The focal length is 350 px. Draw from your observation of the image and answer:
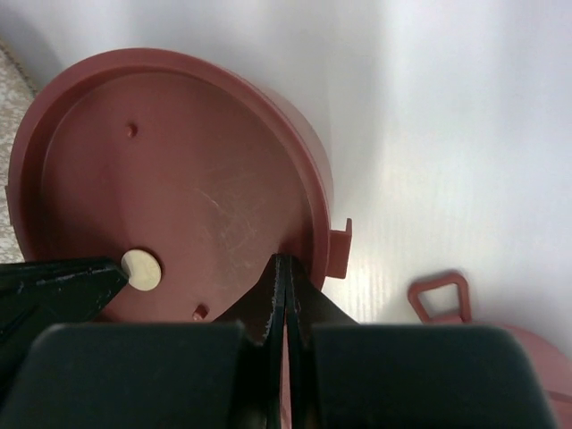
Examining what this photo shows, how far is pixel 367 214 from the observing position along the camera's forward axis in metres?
0.232

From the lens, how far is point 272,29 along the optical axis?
0.210 meters

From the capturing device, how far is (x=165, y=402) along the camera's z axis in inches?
1.17

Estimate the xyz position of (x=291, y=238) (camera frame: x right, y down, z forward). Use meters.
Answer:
(0.001, 0.008, 0.143)

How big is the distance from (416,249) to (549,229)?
8.0cm

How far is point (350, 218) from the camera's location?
0.765 feet

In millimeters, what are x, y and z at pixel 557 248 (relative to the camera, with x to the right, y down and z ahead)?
(169, 19, 218)

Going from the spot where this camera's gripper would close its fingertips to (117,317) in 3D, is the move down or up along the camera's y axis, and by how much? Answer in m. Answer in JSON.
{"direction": "down", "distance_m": 0.030}

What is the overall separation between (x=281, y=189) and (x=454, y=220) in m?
0.139

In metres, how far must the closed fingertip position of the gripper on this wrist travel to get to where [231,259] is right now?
0.024

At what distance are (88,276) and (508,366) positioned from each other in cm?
15.8

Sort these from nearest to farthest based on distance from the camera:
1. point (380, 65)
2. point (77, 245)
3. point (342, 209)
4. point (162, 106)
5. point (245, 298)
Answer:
point (245, 298) < point (162, 106) < point (77, 245) < point (380, 65) < point (342, 209)

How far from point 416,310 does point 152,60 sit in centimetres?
21.7

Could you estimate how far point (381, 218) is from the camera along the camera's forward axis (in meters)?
0.231

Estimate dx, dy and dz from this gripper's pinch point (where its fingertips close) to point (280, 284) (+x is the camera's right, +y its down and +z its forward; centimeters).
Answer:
(-0.1, 0.1, -4.1)

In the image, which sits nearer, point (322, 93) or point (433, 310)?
point (322, 93)

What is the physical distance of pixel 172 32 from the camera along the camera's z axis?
22.0 cm

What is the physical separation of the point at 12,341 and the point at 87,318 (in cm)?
2.7

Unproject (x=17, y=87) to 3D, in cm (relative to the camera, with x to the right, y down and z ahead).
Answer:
(-18.5, -8.9, 23.5)

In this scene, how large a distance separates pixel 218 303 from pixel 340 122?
131 mm

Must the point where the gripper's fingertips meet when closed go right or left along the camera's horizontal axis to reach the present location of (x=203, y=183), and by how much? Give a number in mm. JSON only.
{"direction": "left", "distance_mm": 34}

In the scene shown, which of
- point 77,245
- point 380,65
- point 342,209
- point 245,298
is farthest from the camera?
point 342,209

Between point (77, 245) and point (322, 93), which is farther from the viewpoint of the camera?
point (322, 93)

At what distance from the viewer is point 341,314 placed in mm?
85

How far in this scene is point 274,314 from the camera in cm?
8.5

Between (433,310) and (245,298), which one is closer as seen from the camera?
(245,298)

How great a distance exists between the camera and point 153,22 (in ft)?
0.721
